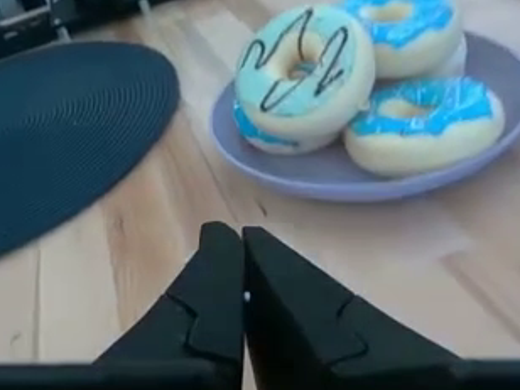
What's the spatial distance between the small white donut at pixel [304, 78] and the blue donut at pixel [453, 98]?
About 7.8 centimetres.
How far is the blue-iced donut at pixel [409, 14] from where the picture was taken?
About 33.4 centimetres.
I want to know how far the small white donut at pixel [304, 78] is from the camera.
About 30.6 centimetres.
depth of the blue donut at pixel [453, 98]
About 28.8 centimetres.
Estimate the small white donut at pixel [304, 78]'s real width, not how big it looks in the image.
About 7.9 centimetres.
